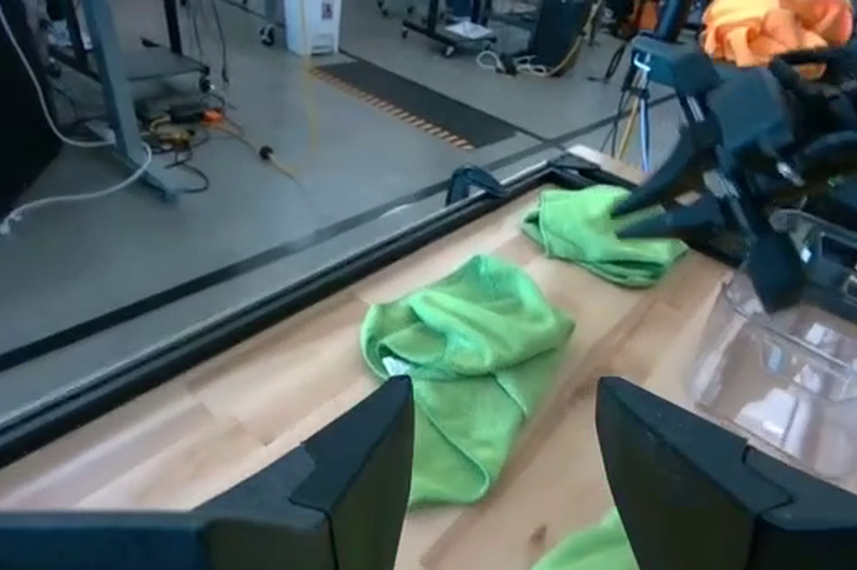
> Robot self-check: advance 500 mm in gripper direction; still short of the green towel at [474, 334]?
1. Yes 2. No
2. No
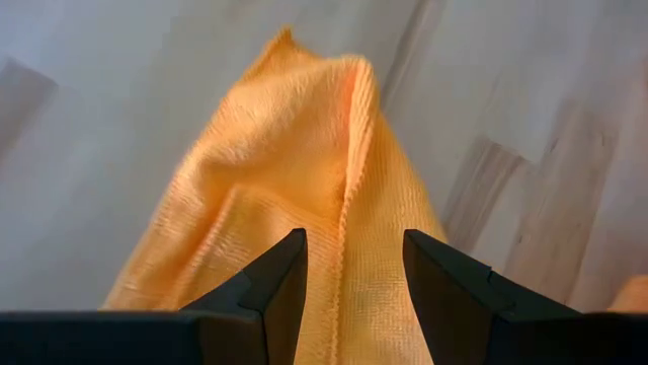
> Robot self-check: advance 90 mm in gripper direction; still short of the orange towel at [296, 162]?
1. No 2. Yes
1. No
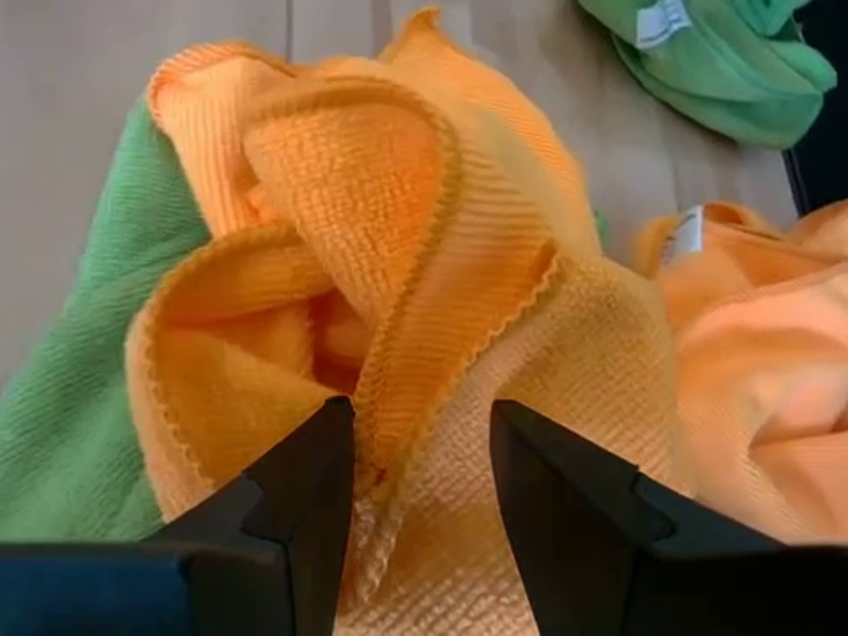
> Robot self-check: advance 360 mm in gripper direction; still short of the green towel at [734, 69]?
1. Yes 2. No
2. No
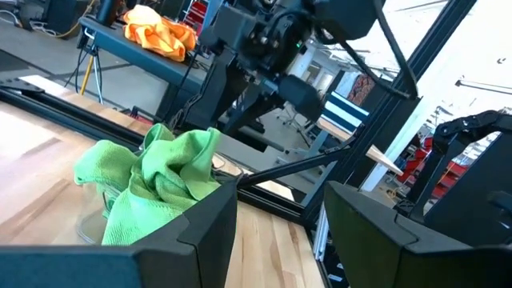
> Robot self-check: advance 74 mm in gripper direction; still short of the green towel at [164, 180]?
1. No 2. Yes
2. Yes
